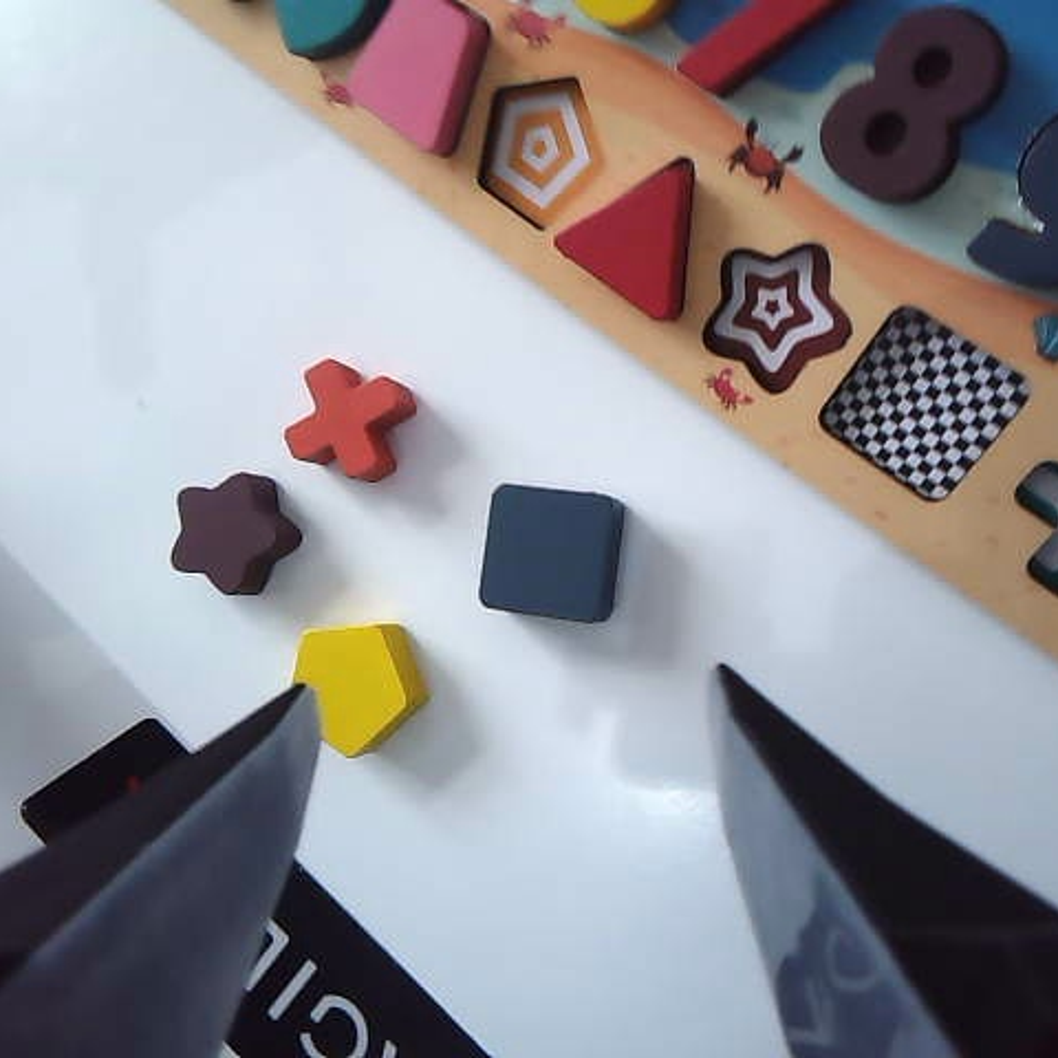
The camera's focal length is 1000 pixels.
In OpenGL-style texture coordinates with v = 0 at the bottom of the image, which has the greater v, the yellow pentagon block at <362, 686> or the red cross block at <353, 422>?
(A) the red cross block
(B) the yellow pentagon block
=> (A) the red cross block
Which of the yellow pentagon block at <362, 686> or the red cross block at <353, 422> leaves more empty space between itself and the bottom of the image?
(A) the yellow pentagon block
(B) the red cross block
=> (B) the red cross block
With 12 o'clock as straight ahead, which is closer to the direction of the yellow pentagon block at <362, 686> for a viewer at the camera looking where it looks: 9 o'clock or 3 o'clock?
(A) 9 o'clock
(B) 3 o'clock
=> (A) 9 o'clock
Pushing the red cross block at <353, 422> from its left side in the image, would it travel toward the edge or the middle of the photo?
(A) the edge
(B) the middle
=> (B) the middle
